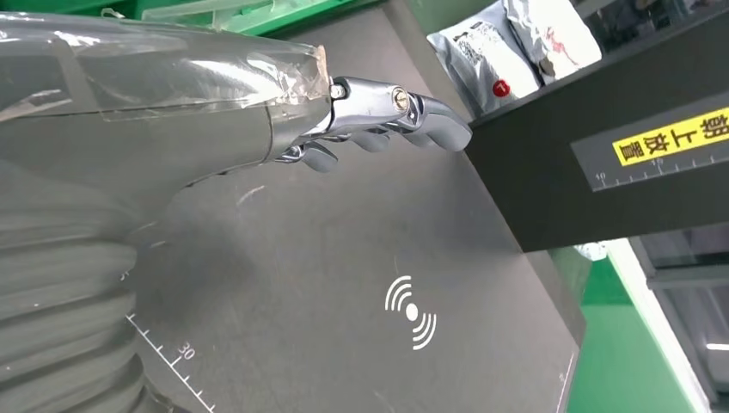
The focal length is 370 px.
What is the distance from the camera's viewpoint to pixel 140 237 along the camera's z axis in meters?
0.165

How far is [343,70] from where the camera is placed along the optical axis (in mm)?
275

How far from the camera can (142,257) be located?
0.163 m

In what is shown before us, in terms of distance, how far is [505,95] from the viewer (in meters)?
0.396

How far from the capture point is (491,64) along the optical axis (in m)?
0.390

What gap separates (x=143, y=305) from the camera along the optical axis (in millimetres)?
159
